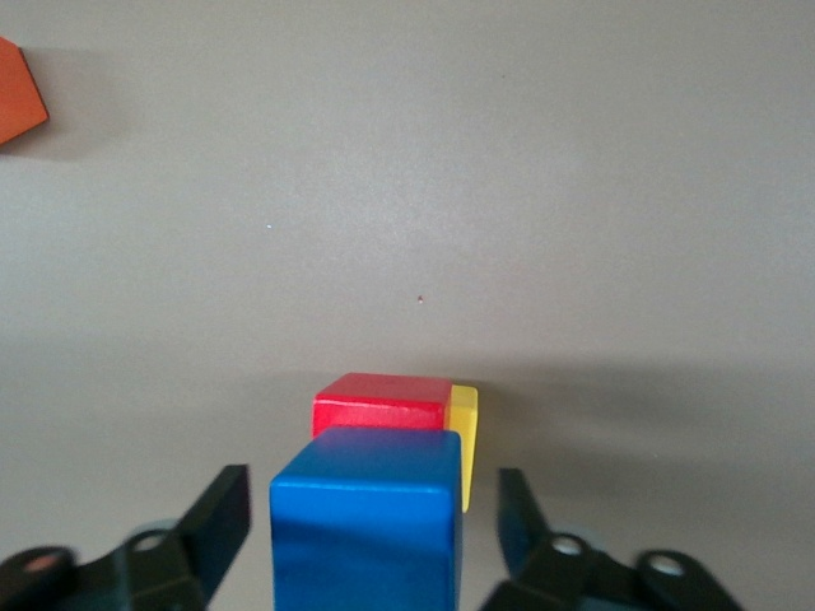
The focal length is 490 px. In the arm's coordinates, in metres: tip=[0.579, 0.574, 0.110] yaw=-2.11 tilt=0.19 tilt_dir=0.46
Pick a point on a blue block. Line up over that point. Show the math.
Blue block: at (367, 522)
Spot straight below the gripper: (378, 486)
Gap right in the picture ≈ 0.006 m, after correcting for the viewing angle (in raw pixels, the point is left of the landing spot)
Gap up in the picture ≈ 0.005 m, after correcting for the viewing angle (in raw pixels, the point is below the landing spot)
Picture right, in the arm's axes = (cos(yaw), sin(yaw)) = (cos(-2.11), sin(-2.11)) = (-0.513, -0.858)
Picture up, in the arm's axes = (-sin(yaw), cos(yaw)) = (0.858, -0.513)
Move = gap right * picture right + gap up * picture up = 0.006 * (-0.513, -0.858) + 0.005 * (0.858, -0.513) = (0.001, -0.008) m
Goal = tip + move = (0.579, 0.574) + (0.001, -0.008) = (0.580, 0.566) m
Distance to move = sqrt(0.001^2 + (-0.008)^2) = 0.008 m
Already lined up (within 0.02 m)? 0.008 < 0.02, so yes
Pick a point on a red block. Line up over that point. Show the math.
Red block: at (380, 404)
Spot straight below the gripper: (378, 486)
Gap right in the picture ≈ -0.001 m
Gap up in the picture ≈ 0.025 m
Picture right, in the arm's axes = (cos(yaw), sin(yaw)) = (cos(-2.11), sin(-2.11)) = (-0.513, -0.858)
Picture up, in the arm's axes = (-sin(yaw), cos(yaw)) = (0.858, -0.513)
Move = gap right * picture right + gap up * picture up = -0.001 * (-0.513, -0.858) + 0.025 * (0.858, -0.513) = (0.022, -0.012) m
Goal = tip + move = (0.579, 0.574) + (0.022, -0.012) = (0.601, 0.562) m
Distance to move = sqrt(0.022^2 + (-0.012)^2) = 0.025 m
Already lined up (within 0.02 m)? 0.025 >= 0.02, so no
